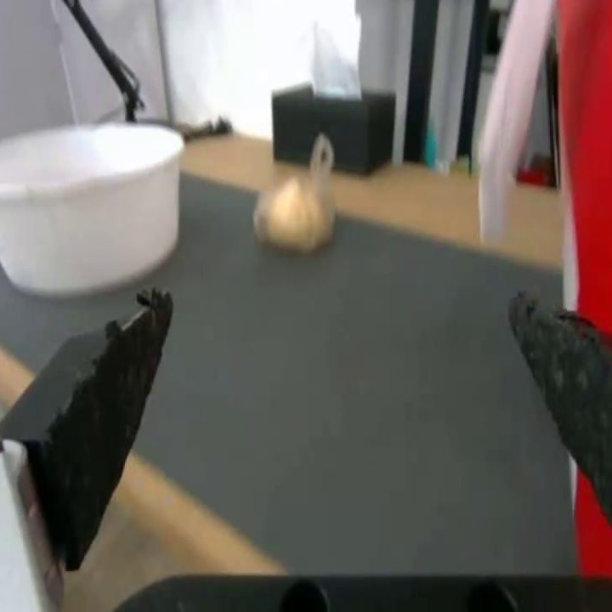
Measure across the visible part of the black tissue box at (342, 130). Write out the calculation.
Real size ≈ 22.3 cm
Opposite edges: (273, 125), (393, 135)
Apparent size = √((393 − 273)² + (135 − 125)²) = 120 px
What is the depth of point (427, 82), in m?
0.87
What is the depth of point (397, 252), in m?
0.51
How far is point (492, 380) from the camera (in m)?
0.33
